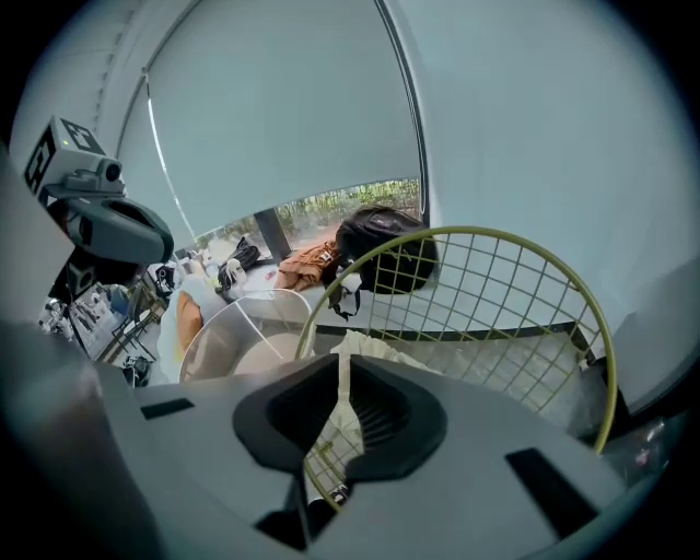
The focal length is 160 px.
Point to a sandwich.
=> Not in the image.
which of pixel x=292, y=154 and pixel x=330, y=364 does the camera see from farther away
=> pixel x=292, y=154
